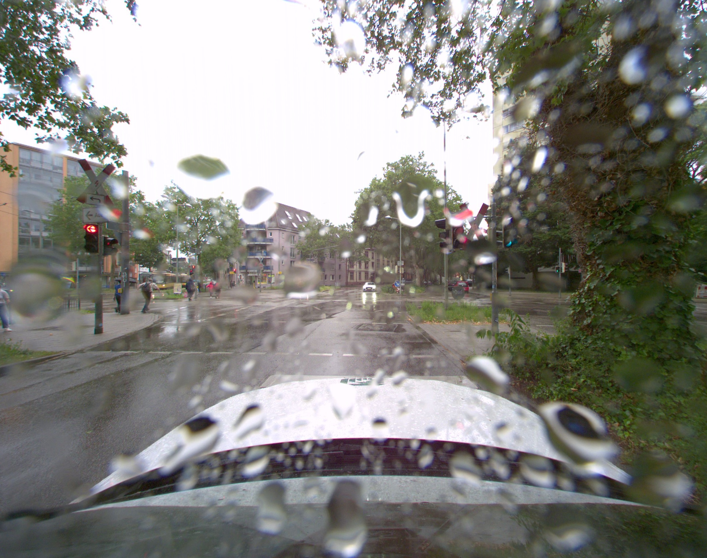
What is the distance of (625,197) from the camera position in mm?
23037

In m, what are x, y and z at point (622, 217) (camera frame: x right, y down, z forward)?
(24.18, -5.41, 24.22)

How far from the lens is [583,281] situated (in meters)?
38.5

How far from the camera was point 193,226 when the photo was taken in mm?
38551

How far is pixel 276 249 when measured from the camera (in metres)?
53.5

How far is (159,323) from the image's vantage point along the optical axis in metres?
9.65

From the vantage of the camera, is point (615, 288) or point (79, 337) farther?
point (615, 288)

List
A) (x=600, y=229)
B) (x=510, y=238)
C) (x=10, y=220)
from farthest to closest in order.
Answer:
(x=10, y=220)
(x=600, y=229)
(x=510, y=238)

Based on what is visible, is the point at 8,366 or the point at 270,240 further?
the point at 270,240

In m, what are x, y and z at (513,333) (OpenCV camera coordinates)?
(4.23, 1.50, 7.21)

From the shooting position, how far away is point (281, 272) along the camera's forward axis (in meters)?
53.4

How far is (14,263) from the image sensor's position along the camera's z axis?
135 ft

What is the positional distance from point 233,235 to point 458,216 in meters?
40.0

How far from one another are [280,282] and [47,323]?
145ft

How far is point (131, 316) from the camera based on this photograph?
11.5 m

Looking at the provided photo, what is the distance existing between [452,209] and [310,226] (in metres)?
49.7

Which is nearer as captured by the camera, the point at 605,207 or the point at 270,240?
the point at 605,207

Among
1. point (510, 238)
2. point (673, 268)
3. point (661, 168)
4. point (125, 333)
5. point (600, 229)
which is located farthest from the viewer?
point (673, 268)

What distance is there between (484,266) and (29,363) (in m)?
41.6

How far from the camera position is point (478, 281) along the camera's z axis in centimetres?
4487

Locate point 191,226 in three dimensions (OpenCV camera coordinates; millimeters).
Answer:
(-24473, -7411, 38696)

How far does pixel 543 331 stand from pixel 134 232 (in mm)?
10918

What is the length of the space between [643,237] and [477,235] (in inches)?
1066
